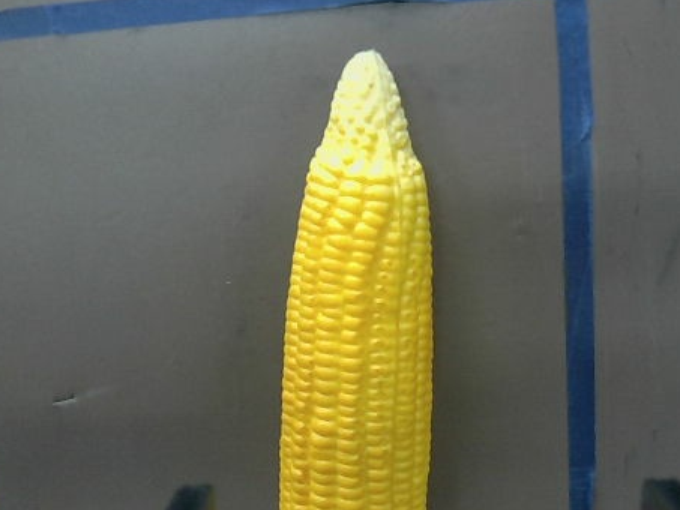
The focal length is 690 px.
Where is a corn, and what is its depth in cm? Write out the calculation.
Position in the image: (356, 383)
Edge pixels: (286, 327), (431, 332)
Span in pixels = √((431 - 286)² + (332 - 327)²) = 145 px
True span ≈ 4.6 cm
Depth = focal length × true span / span in pixels = 690 × 4.6 / 145 = 21.9 cm
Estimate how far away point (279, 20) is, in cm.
23.2
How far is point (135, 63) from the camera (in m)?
0.238
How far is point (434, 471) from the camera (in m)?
0.261
